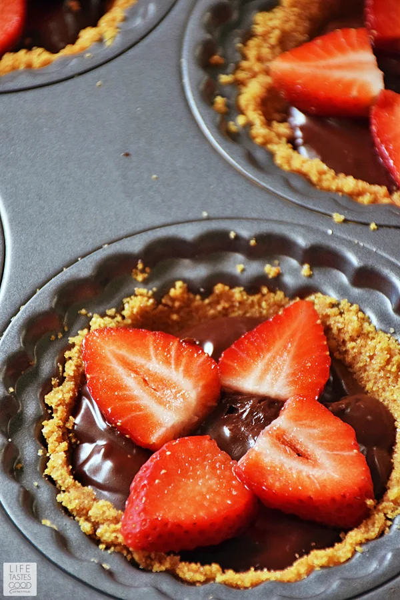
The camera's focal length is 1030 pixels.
the sliced strawberry at (149, 383) depth (from camera): 23.4 centimetres
width (the sliced strawberry at (149, 383)): 3.2 centimetres
